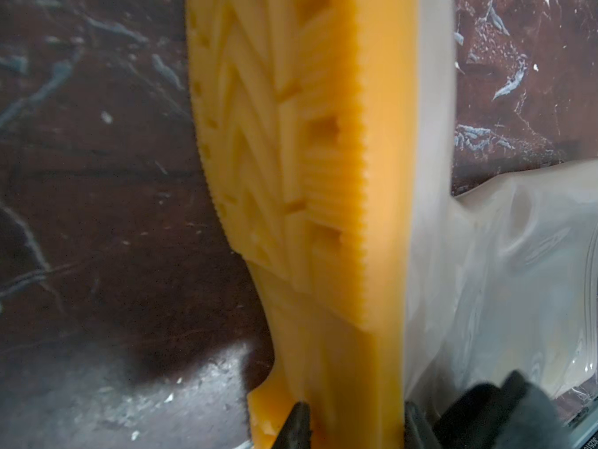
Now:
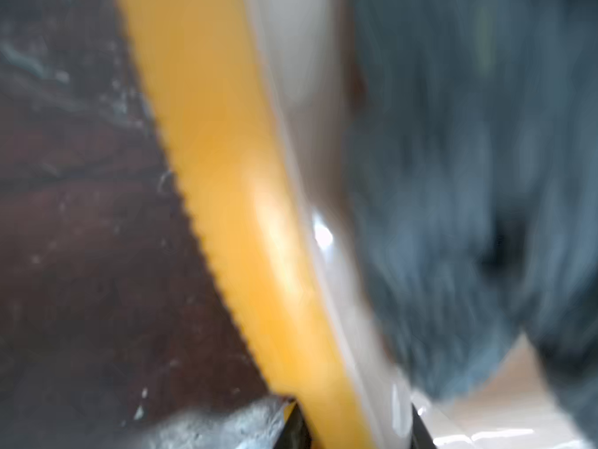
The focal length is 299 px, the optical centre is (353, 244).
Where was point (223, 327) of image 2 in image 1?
[259, 336]
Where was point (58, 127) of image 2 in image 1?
[178, 134]
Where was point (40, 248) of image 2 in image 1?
[132, 233]
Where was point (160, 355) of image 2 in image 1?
[201, 350]
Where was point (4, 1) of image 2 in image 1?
[167, 20]
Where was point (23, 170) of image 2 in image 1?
[138, 163]
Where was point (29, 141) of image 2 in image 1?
[151, 140]
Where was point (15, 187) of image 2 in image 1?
[127, 176]
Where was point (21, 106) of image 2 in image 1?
[153, 109]
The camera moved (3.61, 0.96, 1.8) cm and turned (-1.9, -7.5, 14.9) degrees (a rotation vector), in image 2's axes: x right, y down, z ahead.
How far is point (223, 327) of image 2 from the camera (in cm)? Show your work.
In image 1: (259, 336)
Lens distortion: small
Without the rotation = (259, 336) rotated by (1.9, 7.5, -14.9) degrees = (325, 338)
Shift in x = 325 - 223 = 102 px
Pixels from centre = 325 - 353 = -28 px
Depth = (focal length · move right - pixels from centre · move ahead) / shift = (299 · 3.61 - (-28) · 1.8) / 102 = (1079.39 - (-50.4)) / 102 = 1129.79 / 102 = 11.1 cm
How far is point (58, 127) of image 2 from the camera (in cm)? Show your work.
In image 1: (178, 134)
Lens distortion: small, but non-square pixels can throw off triangulation
Depth ≈ 9.1 cm
